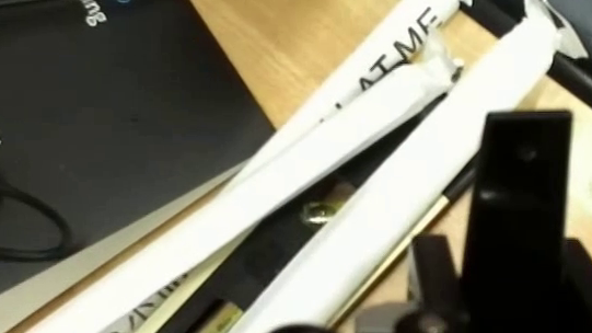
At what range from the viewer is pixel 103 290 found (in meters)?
0.24

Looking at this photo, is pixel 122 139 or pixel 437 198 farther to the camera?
pixel 122 139

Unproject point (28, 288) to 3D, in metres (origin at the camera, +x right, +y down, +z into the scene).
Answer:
(-0.083, 0.038, 0.257)

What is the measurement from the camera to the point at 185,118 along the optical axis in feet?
0.88

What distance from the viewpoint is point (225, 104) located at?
27.2cm

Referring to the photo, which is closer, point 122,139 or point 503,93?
point 503,93

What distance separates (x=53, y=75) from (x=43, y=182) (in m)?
0.04

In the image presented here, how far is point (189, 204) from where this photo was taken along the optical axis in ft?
0.86

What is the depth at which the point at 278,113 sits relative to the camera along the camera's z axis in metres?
0.27

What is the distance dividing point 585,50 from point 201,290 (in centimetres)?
13.3

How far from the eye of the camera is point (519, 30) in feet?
0.74

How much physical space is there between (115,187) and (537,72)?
133 millimetres

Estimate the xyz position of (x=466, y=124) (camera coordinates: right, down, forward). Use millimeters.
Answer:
(48, -12, 223)

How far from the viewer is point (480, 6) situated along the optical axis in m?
0.26

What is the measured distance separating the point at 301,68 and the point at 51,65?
8.2cm

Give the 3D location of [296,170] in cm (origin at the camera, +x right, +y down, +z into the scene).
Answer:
(0.0, 0.1, 22.9)

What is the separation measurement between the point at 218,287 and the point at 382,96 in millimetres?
75

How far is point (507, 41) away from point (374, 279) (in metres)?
0.08

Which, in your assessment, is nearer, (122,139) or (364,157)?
(364,157)

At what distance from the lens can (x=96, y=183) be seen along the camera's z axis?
0.843 feet

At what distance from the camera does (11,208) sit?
251 millimetres
